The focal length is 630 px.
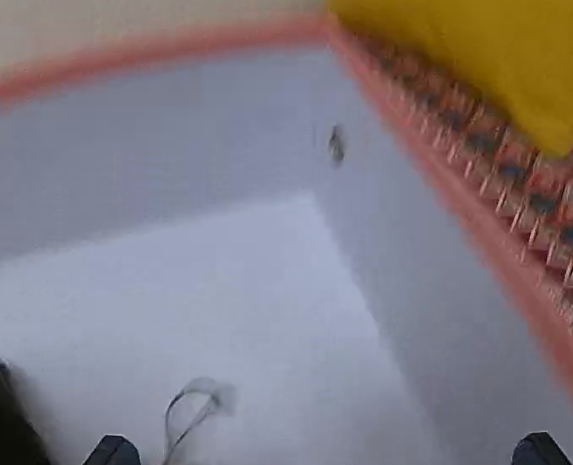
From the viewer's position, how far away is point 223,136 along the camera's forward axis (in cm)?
38.6

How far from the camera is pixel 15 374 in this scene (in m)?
0.31

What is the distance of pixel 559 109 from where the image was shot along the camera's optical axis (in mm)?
471

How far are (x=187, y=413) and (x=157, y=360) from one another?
0.04 metres

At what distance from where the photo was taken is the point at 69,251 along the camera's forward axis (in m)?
0.39

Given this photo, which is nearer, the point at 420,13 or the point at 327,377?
the point at 327,377

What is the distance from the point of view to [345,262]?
1.162 feet

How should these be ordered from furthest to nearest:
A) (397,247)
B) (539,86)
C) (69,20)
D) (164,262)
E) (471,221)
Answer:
(69,20), (539,86), (164,262), (397,247), (471,221)

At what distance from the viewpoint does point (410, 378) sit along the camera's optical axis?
0.956ft

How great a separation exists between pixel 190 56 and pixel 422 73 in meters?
0.26

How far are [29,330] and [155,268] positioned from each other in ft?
0.28

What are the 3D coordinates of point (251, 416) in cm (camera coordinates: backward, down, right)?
(-28.6, 8.7, -1.8)

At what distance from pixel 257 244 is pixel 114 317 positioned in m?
0.10

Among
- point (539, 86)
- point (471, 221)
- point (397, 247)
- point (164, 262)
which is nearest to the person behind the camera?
point (471, 221)

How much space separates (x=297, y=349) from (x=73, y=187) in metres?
0.17

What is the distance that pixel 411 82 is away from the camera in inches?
20.53

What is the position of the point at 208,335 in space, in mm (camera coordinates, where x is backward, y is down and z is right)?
(-327, 55, -42)

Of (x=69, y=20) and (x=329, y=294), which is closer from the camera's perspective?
(x=329, y=294)

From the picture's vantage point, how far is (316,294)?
0.34m

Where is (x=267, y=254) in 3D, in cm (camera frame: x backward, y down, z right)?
(-37.1, 1.3, -1.1)

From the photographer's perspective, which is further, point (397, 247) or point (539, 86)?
point (539, 86)

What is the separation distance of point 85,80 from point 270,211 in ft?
0.47

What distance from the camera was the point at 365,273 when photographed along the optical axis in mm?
332
